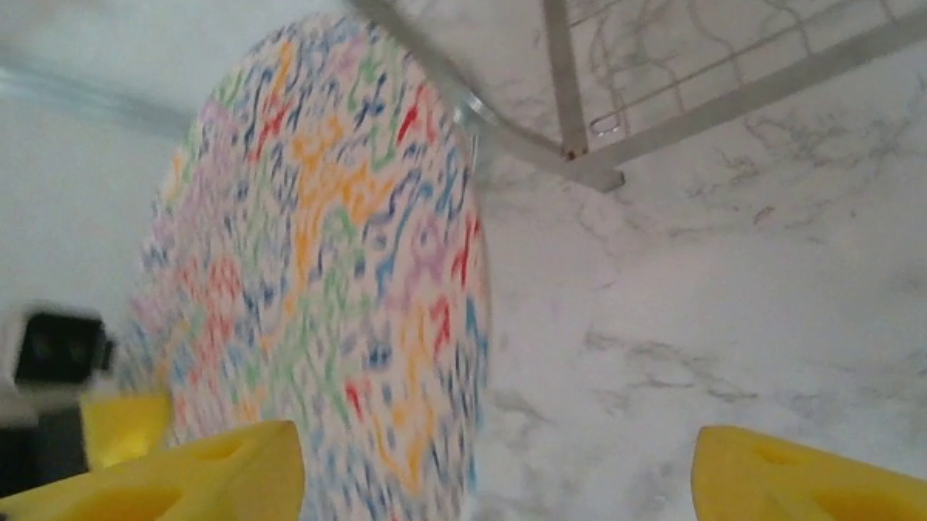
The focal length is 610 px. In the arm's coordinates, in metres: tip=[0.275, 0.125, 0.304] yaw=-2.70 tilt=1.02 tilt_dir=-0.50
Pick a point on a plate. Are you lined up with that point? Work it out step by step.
Plate: at (309, 339)
Going straight down, the gripper lands at: (922, 437)
Error right in the image ≈ -0.120 m
Error up in the image ≈ 0.031 m
Image right, in the arm's axes = (cos(yaw), sin(yaw)) = (cos(-2.70), sin(-2.70)) = (-0.904, -0.427)
Image up, in the arm's axes = (-sin(yaw), cos(yaw)) = (0.427, -0.904)
Move = error right · image right + error up · image up = -0.120 · (-0.904, -0.427) + 0.031 · (0.427, -0.904) = (0.122, 0.023) m
Goal = tip + move = (0.275, 0.125) + (0.122, 0.023) = (0.397, 0.148) m
Distance to move = √(0.122² + 0.023²) = 0.124 m
Lined up (within 0.02 m)? 0.124 ≥ 0.02, so no
